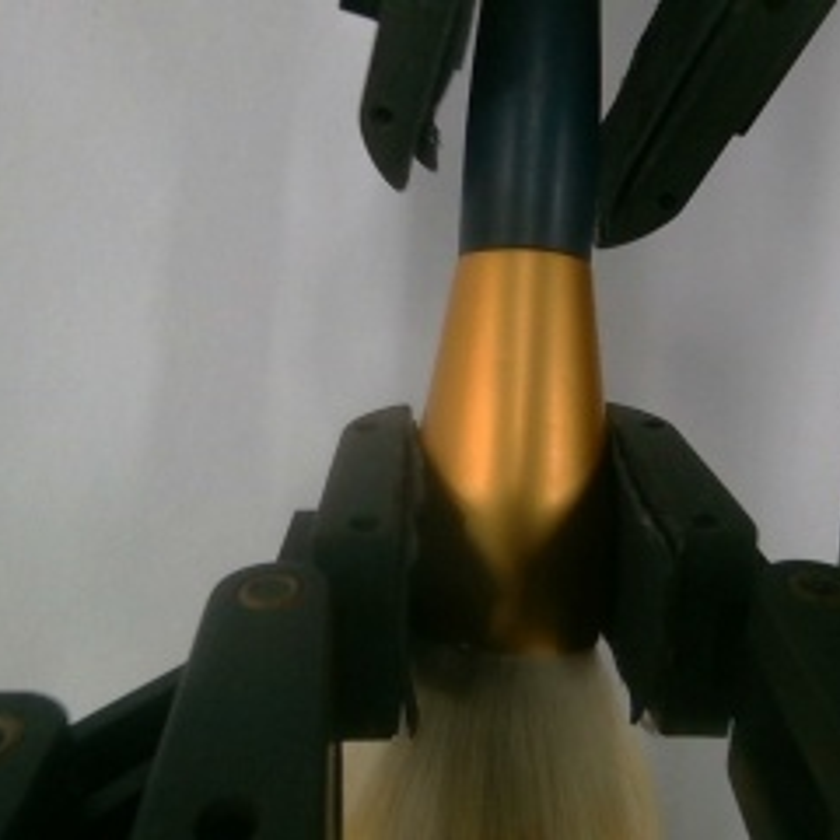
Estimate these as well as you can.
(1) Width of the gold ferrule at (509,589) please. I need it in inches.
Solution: 0.7 inches
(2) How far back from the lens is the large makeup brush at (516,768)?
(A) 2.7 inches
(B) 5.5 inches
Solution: (A)
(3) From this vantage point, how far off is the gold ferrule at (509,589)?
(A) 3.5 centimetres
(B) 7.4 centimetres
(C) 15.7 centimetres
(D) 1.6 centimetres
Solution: (B)
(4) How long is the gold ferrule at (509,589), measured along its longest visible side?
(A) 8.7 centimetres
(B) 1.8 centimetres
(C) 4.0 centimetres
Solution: (C)
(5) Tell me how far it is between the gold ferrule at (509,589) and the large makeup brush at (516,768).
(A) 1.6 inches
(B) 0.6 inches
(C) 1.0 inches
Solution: (B)
